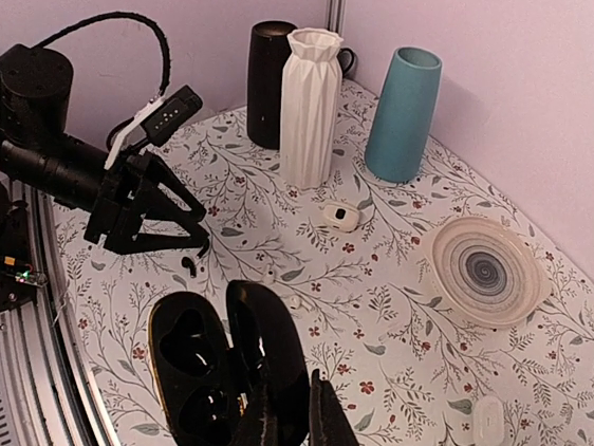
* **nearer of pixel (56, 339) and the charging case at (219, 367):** charging case at (219, 367)
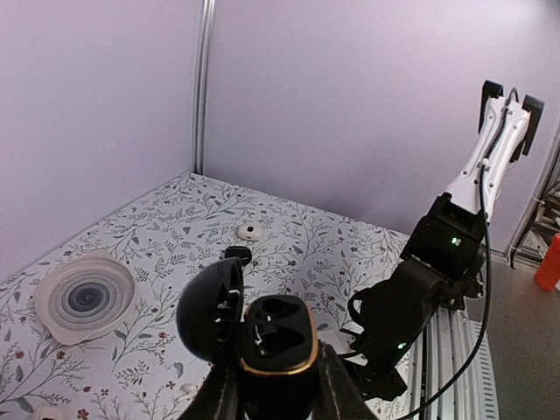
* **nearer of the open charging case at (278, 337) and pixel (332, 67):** open charging case at (278, 337)
